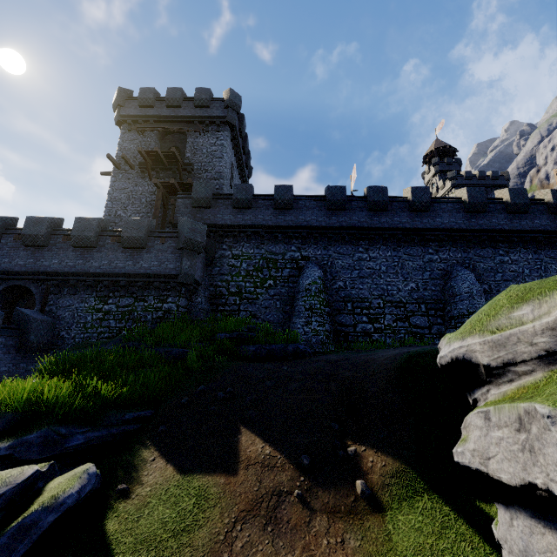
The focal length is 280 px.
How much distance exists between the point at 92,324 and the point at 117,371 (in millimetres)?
8621

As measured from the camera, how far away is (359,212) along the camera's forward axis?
2033cm

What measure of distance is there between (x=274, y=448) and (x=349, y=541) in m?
2.43

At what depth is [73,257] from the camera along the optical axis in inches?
658

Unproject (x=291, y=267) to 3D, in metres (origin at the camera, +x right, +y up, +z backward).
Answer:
(0.90, 0.77, -19.83)

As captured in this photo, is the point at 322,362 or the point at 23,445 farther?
the point at 322,362

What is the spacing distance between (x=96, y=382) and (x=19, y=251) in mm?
13641

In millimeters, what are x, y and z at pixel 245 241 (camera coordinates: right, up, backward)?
(-2388, 2706, -20375)

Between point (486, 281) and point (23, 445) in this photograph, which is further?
point (486, 281)

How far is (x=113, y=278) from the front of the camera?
53.9ft

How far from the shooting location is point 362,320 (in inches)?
741

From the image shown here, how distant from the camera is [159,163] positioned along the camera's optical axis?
23703 mm

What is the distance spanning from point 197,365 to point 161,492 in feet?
18.0

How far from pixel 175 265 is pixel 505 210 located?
23.3 meters

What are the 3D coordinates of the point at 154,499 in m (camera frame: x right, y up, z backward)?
(-2.57, -4.59, -5.77)

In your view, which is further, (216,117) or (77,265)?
(216,117)

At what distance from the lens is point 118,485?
6129mm

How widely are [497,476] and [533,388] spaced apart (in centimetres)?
117

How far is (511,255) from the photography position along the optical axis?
19.9 m

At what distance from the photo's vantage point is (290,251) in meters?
20.1

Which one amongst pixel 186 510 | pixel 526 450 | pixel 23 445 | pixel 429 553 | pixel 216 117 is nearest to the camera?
pixel 526 450

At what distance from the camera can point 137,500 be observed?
18.9 ft

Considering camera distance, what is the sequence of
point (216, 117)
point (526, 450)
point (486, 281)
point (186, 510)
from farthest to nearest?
point (216, 117) → point (486, 281) → point (186, 510) → point (526, 450)
